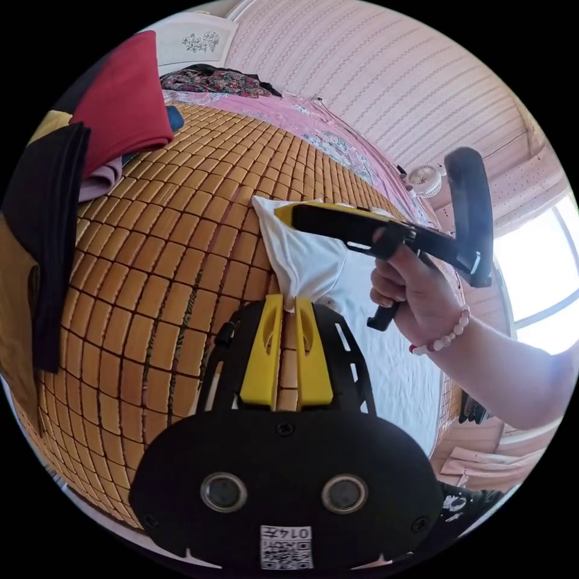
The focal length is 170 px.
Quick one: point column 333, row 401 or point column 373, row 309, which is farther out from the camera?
point column 373, row 309
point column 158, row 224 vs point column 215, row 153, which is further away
point column 215, row 153
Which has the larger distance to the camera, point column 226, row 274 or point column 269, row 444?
point column 226, row 274
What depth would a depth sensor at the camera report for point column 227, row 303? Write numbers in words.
fifteen centimetres
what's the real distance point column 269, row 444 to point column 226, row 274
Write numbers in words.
fifteen centimetres
